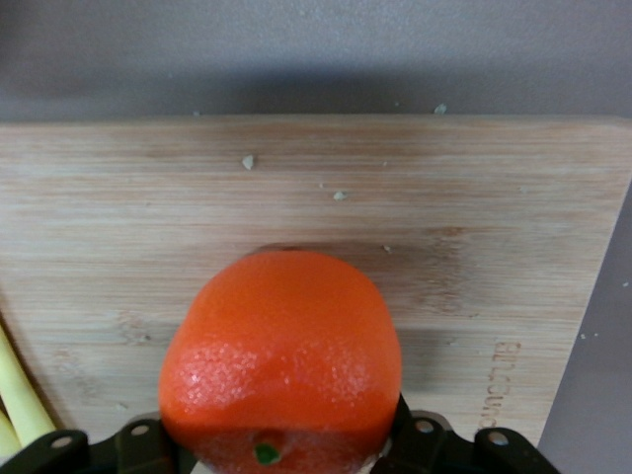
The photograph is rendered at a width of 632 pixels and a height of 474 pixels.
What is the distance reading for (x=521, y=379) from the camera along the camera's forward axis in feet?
0.520

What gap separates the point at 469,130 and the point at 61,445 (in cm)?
14.5

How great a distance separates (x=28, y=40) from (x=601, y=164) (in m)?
0.185

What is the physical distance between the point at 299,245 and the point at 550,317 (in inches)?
3.89

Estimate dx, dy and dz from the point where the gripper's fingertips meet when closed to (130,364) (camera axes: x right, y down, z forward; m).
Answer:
(-0.071, -0.009, 0.001)

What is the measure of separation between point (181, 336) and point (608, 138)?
139mm

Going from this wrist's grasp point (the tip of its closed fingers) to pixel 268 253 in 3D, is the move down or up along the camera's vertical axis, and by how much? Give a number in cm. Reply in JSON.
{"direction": "up", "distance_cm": 5.8}

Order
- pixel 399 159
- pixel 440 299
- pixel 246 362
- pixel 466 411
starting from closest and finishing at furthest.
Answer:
pixel 246 362 → pixel 399 159 → pixel 440 299 → pixel 466 411

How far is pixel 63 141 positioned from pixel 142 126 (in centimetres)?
2.8

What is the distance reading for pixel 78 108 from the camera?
13.0cm

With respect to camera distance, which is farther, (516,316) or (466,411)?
(466,411)

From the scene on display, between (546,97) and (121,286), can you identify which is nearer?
(546,97)

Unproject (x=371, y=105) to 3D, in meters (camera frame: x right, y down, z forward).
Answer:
(0.017, -0.045, 0.126)

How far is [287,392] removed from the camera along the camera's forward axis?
0.316 ft

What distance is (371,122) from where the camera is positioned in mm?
117

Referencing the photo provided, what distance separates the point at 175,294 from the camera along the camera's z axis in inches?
5.80

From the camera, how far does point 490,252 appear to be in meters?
0.133

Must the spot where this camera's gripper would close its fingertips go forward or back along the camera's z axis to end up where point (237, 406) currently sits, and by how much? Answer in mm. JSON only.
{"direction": "back", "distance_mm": 67}

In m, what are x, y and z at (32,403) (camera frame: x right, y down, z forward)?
(-0.132, 0.074, 0.174)

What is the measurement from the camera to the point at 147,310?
151mm

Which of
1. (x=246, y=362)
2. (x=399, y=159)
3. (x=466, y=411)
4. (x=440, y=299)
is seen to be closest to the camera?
(x=246, y=362)

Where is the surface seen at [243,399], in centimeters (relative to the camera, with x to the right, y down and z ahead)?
(-1.9, 4.0, 9.6)

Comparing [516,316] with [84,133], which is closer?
[84,133]

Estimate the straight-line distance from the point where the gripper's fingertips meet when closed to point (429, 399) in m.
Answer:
0.059

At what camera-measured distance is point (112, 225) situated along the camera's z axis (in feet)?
0.444

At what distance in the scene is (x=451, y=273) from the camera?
13.7 cm

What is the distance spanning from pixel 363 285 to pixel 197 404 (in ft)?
0.188
